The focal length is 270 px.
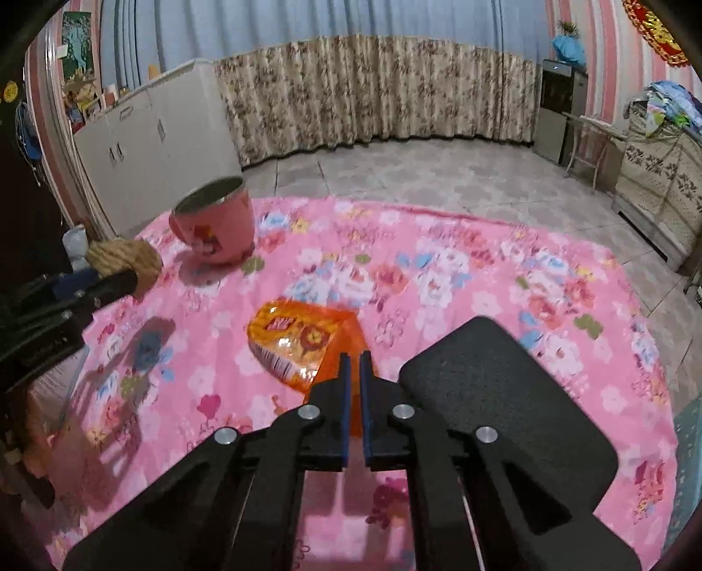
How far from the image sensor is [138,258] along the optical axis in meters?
0.14

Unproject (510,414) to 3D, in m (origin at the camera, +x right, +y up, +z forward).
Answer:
(0.086, -0.068, 0.116)

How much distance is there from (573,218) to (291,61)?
2.11 metres

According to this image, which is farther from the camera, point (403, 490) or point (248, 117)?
point (248, 117)

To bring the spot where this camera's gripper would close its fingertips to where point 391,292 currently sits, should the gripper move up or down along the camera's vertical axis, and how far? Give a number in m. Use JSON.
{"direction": "up", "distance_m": 0.033}

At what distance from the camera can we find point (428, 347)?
0.15 m

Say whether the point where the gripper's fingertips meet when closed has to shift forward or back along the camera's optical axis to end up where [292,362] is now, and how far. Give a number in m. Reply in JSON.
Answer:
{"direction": "forward", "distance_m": 0.033}

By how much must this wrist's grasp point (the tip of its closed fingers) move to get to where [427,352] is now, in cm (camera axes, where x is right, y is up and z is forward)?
(4.3, -0.1, 2.2)

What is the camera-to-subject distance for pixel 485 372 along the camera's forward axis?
136mm

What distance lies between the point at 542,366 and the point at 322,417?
0.460ft

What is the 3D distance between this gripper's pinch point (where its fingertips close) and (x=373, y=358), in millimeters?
41

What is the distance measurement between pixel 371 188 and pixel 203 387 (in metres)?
1.40

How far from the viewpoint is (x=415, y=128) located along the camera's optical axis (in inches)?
77.63

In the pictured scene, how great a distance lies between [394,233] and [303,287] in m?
0.10

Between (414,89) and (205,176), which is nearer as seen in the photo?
(205,176)

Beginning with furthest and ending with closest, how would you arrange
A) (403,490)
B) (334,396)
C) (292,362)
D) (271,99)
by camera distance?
1. (271,99)
2. (292,362)
3. (403,490)
4. (334,396)

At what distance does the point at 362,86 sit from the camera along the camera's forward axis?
1632 millimetres

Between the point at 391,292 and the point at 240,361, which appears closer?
the point at 240,361

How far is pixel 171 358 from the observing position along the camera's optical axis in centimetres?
17.7

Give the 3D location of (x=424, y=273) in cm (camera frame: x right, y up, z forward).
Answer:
(5.8, 1.2, 21.4)

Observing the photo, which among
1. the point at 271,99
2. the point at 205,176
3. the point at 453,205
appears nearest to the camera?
the point at 453,205

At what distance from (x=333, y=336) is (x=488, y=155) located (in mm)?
2244

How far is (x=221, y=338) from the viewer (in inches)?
7.39

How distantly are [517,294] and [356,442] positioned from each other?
16.3cm

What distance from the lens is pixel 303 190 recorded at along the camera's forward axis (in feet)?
4.81

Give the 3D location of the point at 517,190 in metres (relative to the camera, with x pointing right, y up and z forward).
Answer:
(0.992, 0.587, 1.331)

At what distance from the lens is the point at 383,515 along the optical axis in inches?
3.91
